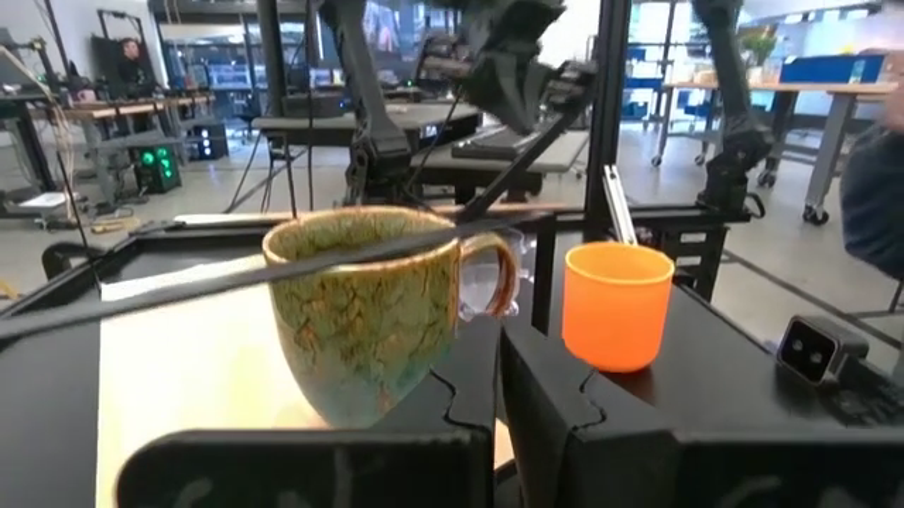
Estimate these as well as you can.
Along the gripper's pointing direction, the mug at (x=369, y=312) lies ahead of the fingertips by 8.8 centimeters.
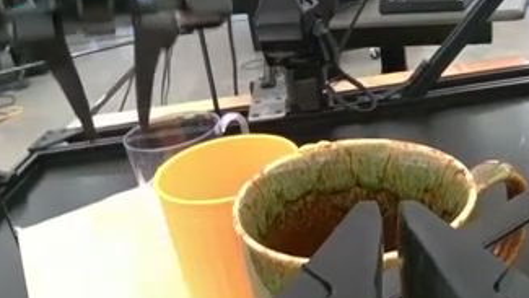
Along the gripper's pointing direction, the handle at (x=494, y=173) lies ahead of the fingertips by 13.3 centimeters.
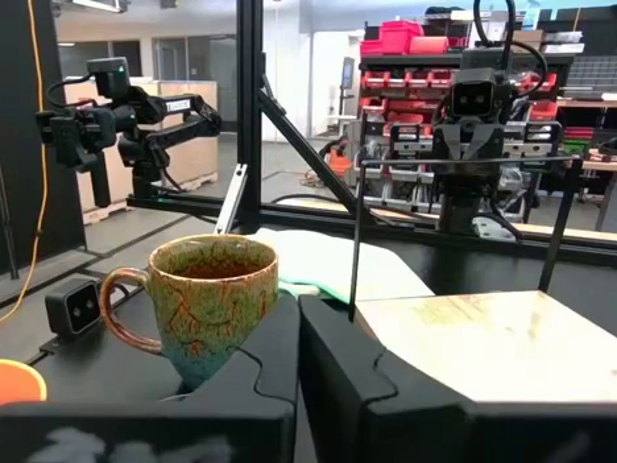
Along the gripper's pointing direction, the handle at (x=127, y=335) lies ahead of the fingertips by 20.6 centimeters.
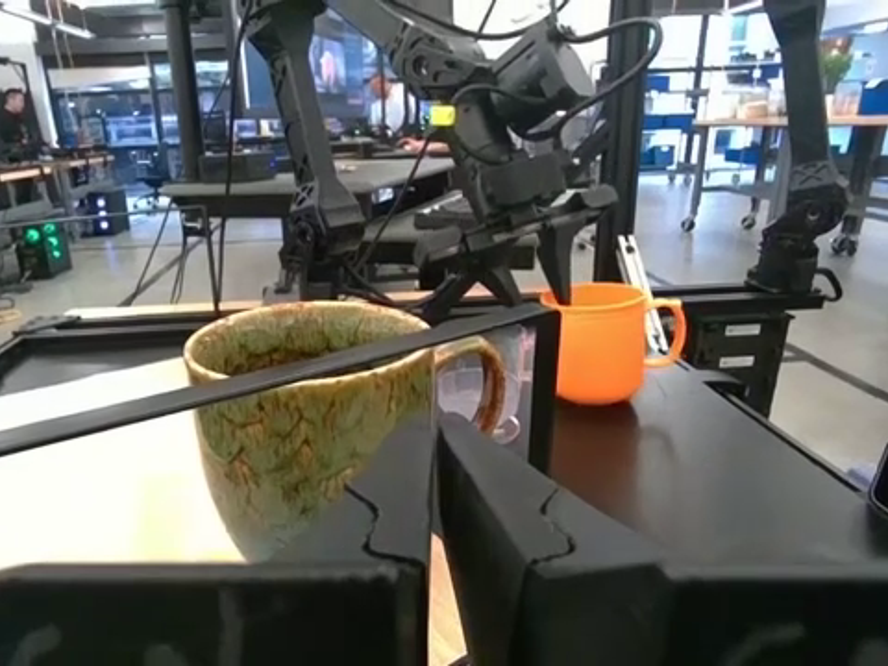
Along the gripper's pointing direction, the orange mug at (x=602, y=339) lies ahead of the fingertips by 35.0 centimeters.
